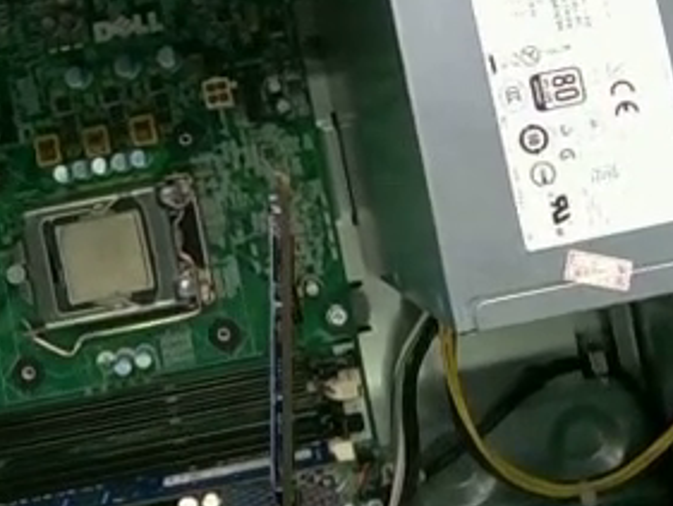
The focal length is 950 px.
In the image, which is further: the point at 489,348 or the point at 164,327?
the point at 489,348

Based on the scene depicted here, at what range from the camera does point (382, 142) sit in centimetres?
27.7

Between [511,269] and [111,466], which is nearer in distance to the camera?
[511,269]

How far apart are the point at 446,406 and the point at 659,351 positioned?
0.262ft

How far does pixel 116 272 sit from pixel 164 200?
0.032 meters

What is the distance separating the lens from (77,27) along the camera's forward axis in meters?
0.345

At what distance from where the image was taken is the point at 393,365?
14.81 inches

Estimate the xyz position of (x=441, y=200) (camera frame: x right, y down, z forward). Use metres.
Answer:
(0.024, -0.013, 0.224)

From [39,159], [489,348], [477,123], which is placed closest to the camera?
[477,123]

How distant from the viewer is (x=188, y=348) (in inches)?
14.18

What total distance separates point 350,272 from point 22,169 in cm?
13.1

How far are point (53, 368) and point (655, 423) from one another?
9.05 inches

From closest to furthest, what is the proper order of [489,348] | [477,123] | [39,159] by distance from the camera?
[477,123], [39,159], [489,348]

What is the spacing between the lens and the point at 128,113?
1.145 ft

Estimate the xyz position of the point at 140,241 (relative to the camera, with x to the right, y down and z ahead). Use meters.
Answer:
(-0.073, -0.005, 0.349)

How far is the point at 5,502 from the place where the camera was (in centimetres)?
34.6

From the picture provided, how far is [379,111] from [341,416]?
0.433 feet

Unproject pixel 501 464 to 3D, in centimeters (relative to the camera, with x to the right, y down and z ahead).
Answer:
(5.6, 7.1, 34.6)

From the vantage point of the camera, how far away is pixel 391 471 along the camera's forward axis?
1.215ft

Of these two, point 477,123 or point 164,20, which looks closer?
point 477,123

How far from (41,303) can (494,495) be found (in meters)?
0.188

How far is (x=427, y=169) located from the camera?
223 mm

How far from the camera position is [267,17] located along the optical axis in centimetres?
35.4
